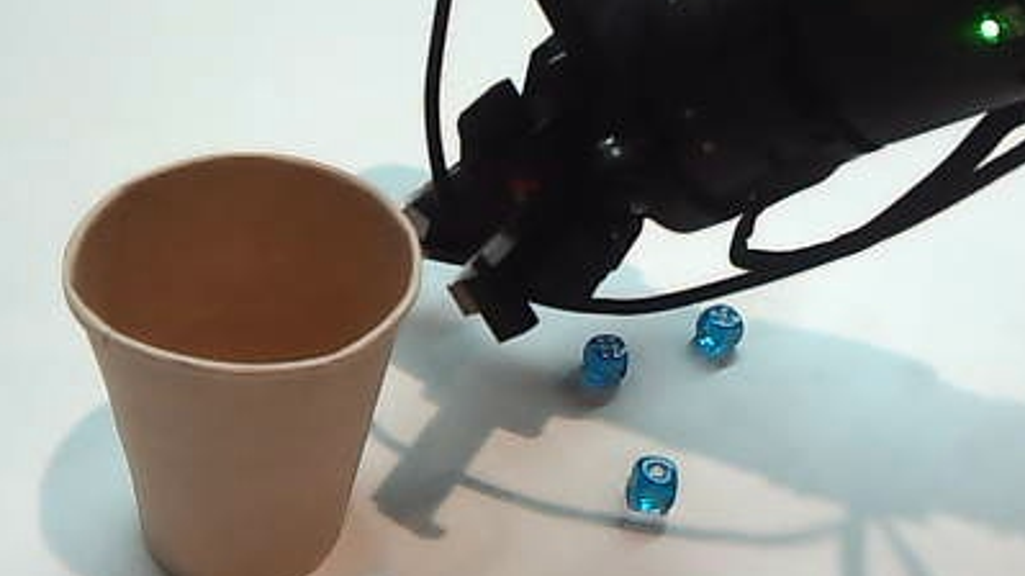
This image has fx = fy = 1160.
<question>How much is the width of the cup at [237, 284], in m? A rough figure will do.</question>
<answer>~0.07 m.</answer>
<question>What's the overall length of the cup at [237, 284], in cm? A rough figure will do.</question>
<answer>~10 cm.</answer>
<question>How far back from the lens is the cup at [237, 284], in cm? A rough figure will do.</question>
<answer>~30 cm.</answer>
